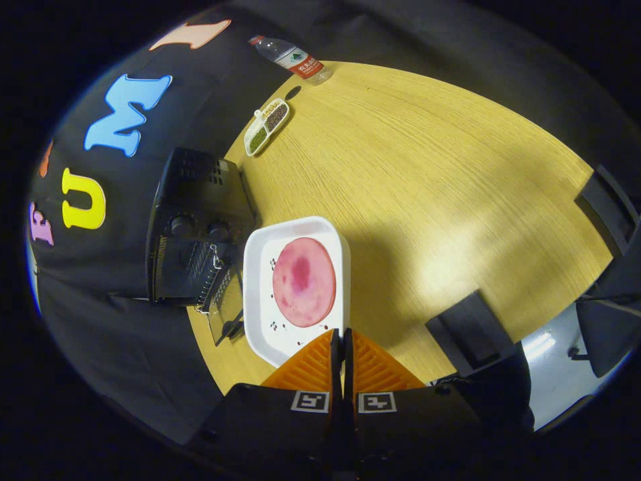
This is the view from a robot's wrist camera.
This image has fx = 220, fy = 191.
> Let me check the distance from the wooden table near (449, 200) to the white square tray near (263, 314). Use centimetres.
My estimate is 23.9 centimetres.
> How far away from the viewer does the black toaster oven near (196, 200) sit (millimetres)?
I'd estimate 299 millimetres.
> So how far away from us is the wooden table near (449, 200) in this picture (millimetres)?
Depth: 171 millimetres.
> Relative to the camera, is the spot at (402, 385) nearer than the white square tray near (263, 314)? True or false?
True
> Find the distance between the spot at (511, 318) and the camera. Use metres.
I'd estimate 0.113 metres.
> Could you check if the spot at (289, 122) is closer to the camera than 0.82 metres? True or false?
True
